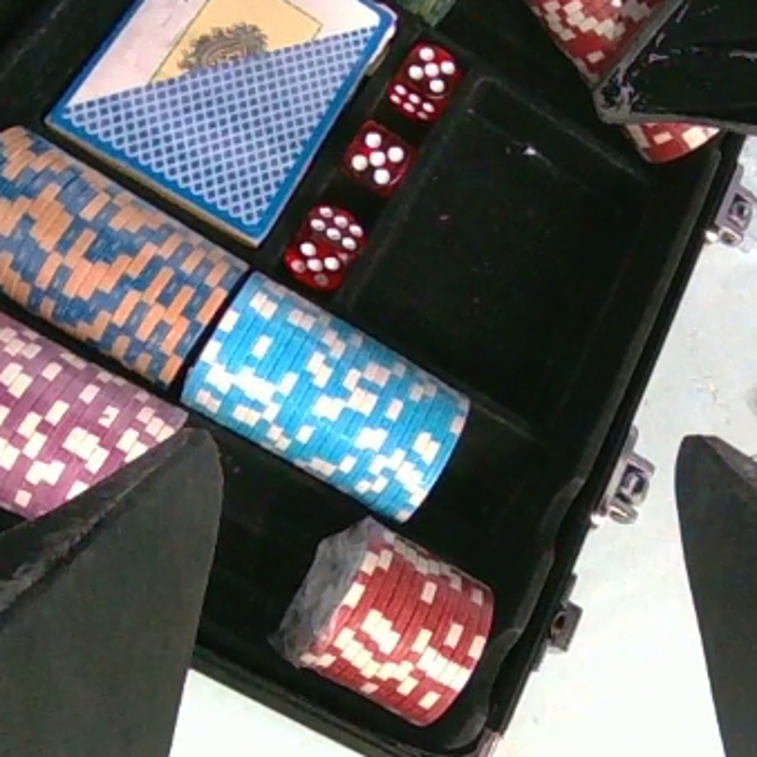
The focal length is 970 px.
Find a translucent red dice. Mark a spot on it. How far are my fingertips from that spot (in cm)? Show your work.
Where the fingertips would meet: at (438, 460), depth ≈ 14.9 cm
Translucent red dice: at (424, 83), depth ≈ 30.1 cm
Ahead = object depth - fingertip depth = 30.1 - 14.9 = 15.2 cm
Right of the fingertips ≈ -0.7 cm
Down from the fingertips ≈ -9.9 cm
Straight-line distance = sqrt(ahead^2 + right^2 + down^2) = sqrt(15.2^2 + (-0.7)^2 + (-9.9)^2) = 18.2 cm
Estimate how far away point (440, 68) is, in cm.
30.2
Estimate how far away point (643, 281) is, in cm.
29.8
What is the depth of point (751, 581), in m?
0.11
